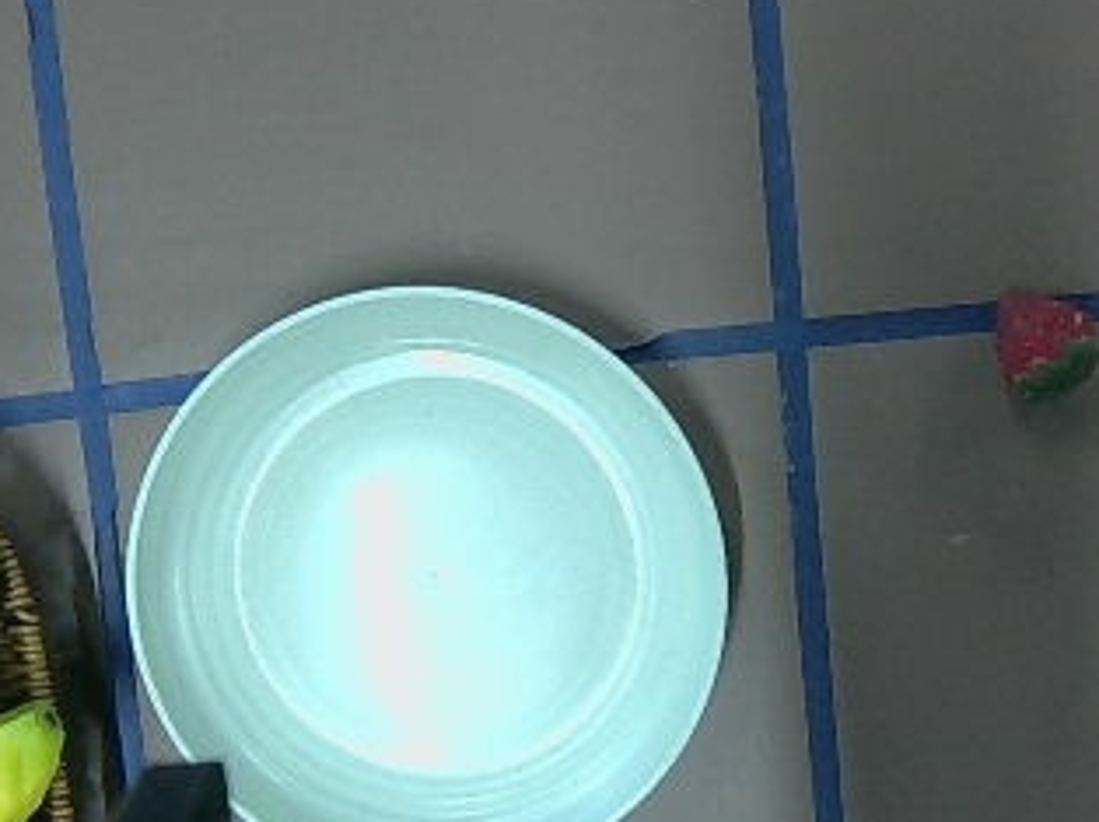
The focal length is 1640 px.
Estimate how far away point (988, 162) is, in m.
0.539
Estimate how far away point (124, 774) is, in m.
0.565
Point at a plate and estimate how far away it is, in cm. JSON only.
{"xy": [425, 540], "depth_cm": 55.0}
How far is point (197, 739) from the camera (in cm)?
54.1
